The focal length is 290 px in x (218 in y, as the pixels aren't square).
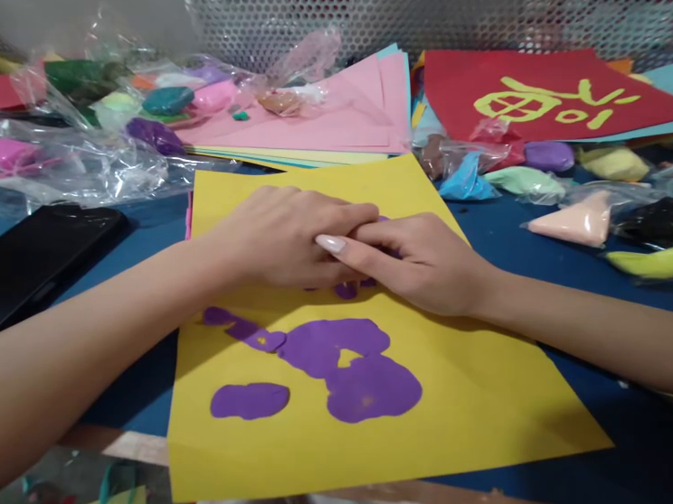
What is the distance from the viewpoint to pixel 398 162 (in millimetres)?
289

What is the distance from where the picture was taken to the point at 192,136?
33.2 centimetres

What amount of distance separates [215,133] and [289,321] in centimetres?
31.3

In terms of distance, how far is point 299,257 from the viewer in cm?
15.6

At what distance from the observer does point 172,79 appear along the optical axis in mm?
374

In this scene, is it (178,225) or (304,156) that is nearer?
(178,225)

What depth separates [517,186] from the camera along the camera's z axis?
0.270 meters

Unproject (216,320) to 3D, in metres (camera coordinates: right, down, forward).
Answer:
(-0.078, 0.058, 0.177)

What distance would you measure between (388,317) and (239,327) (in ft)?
0.310

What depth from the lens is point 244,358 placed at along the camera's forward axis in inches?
6.37

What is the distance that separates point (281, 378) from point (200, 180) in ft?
0.735

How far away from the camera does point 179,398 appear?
14.6 cm

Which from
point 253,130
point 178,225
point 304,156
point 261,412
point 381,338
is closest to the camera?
point 261,412

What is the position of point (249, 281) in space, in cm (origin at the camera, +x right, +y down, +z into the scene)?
(-4.8, 2.2, 15.2)

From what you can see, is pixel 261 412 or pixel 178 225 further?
pixel 178 225

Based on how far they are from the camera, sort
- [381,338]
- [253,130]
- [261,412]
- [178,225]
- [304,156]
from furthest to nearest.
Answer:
[253,130]
[304,156]
[178,225]
[381,338]
[261,412]

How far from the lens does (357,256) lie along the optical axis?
0.145 m

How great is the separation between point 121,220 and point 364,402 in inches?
10.04

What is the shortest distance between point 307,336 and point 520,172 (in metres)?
0.252

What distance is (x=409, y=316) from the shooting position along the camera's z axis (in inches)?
7.37

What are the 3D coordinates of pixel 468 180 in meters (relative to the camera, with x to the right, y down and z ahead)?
(0.113, -0.082, 0.262)

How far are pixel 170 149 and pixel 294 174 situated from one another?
0.140 metres
